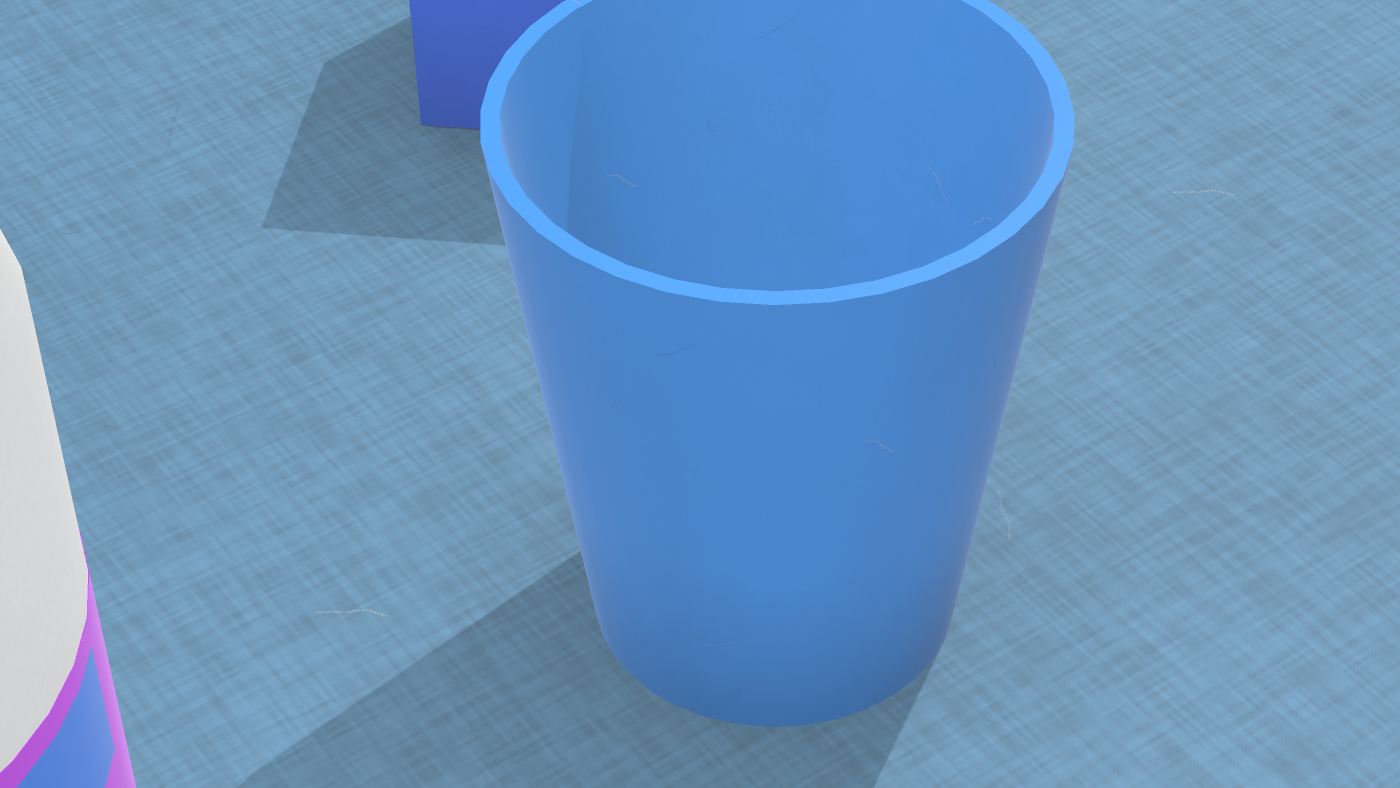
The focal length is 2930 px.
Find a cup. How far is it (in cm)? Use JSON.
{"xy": [776, 415], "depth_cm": 42.6}
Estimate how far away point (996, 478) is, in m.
0.531
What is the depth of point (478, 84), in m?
0.601
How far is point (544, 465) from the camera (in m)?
0.535
